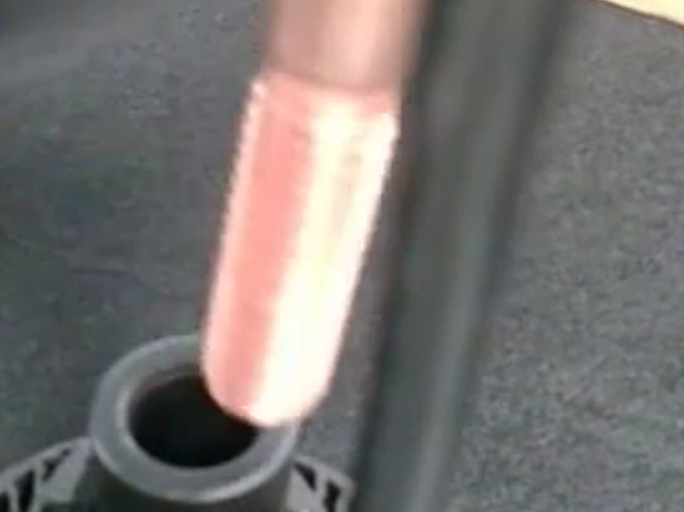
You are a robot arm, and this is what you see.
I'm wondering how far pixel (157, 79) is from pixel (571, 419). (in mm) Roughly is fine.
123
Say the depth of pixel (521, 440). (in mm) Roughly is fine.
206
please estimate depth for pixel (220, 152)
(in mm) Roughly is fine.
246
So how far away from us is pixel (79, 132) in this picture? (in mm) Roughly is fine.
254
